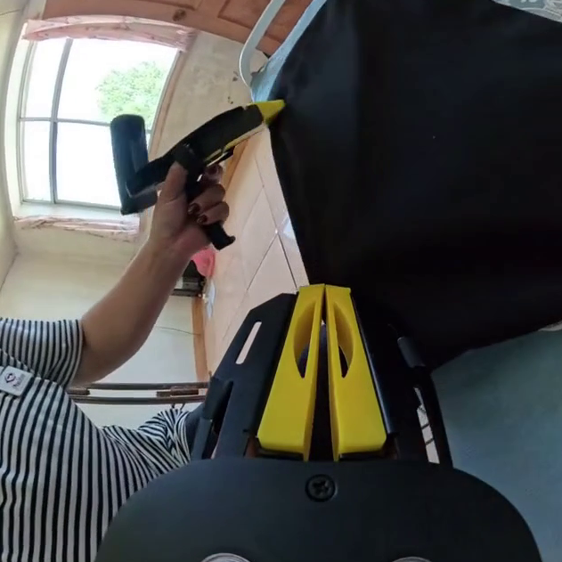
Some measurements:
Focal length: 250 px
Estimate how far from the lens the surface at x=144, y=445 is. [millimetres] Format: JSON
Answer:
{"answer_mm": 280}
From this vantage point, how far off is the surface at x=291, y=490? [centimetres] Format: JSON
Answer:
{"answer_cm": 4.1}
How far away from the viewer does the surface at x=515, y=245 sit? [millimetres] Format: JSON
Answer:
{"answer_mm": 75}
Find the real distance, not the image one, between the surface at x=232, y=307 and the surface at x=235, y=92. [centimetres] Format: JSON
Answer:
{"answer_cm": 192.3}
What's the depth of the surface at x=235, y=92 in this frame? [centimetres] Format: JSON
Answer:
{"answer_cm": 190.8}
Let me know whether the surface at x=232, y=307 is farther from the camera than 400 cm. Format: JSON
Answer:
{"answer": false}
